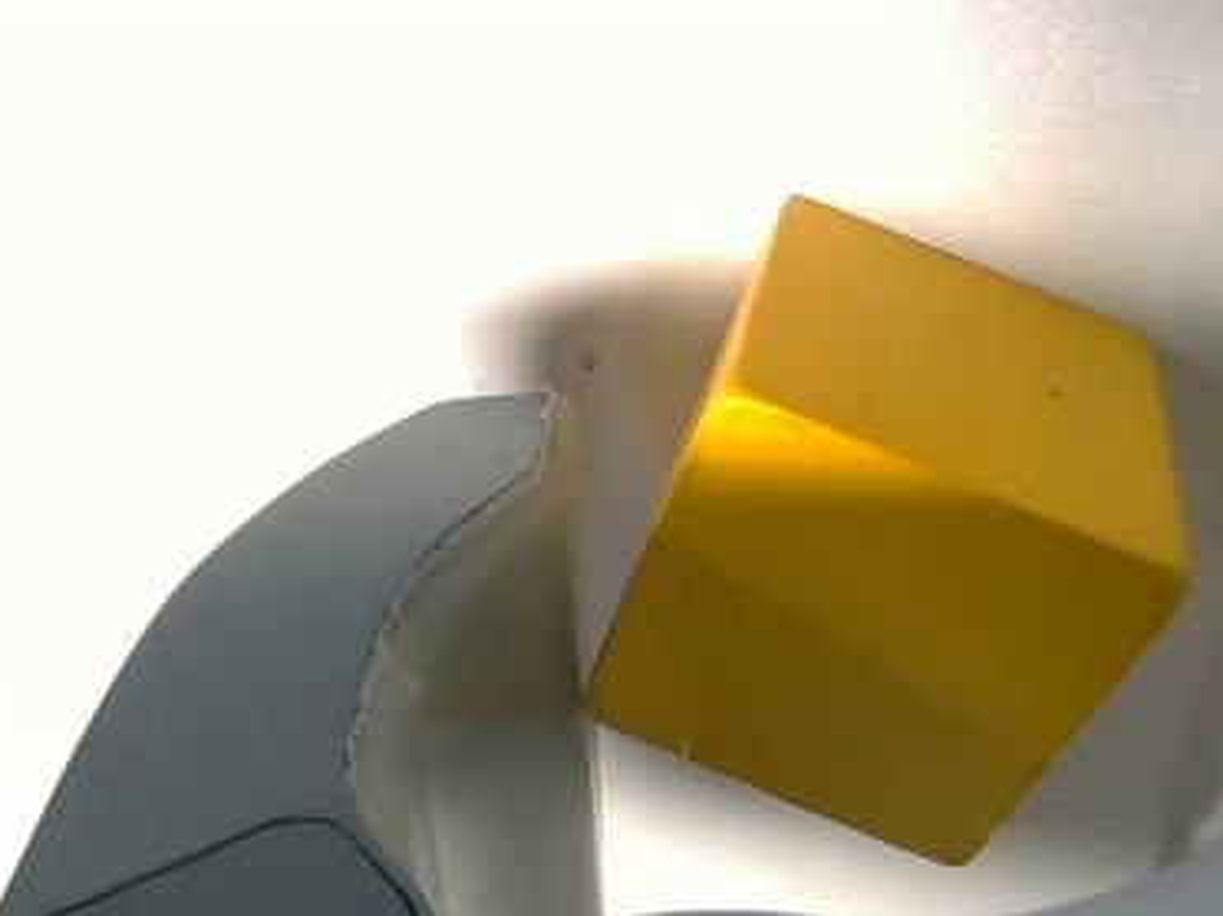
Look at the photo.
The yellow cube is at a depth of 10.1 cm.
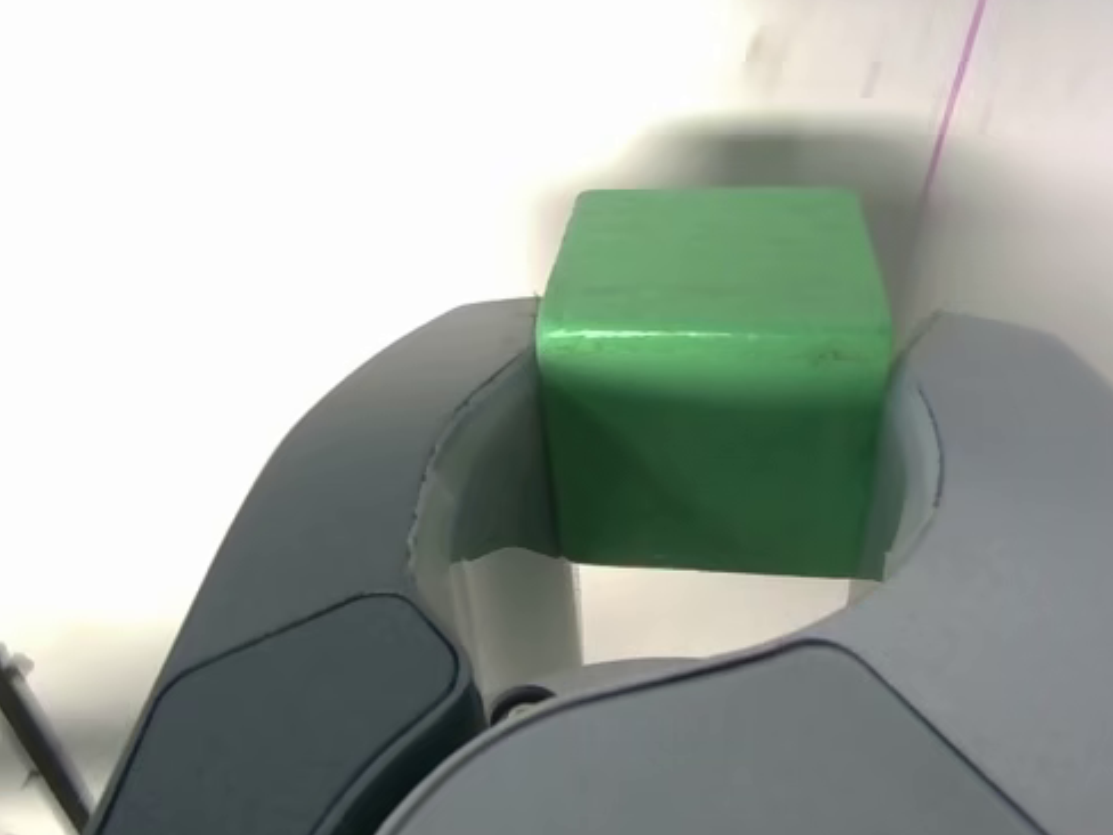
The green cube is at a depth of 9.9 cm.
